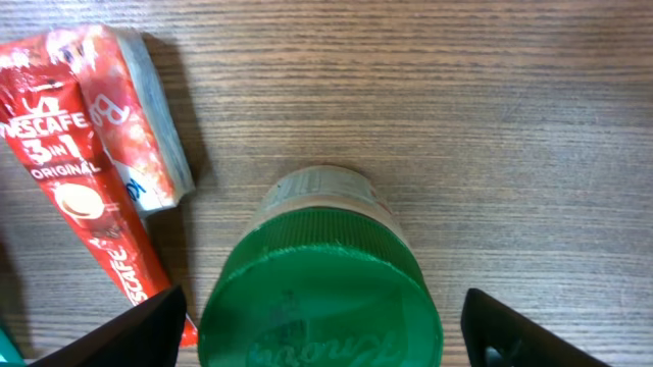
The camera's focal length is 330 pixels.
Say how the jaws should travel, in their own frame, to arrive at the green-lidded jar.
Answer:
Left by 0.0 cm / up by 1.0 cm / back by 1.0 cm
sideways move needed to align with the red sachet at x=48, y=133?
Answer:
Left by 9.6 cm
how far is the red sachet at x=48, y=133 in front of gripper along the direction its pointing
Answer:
3.9 cm
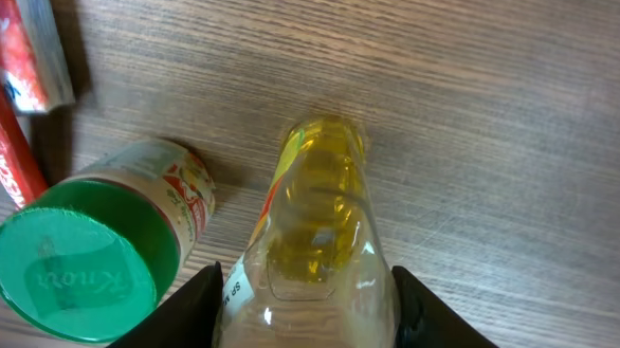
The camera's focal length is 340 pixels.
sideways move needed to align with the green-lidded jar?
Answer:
Left by 8.0 cm
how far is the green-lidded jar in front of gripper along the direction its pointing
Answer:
2.8 cm
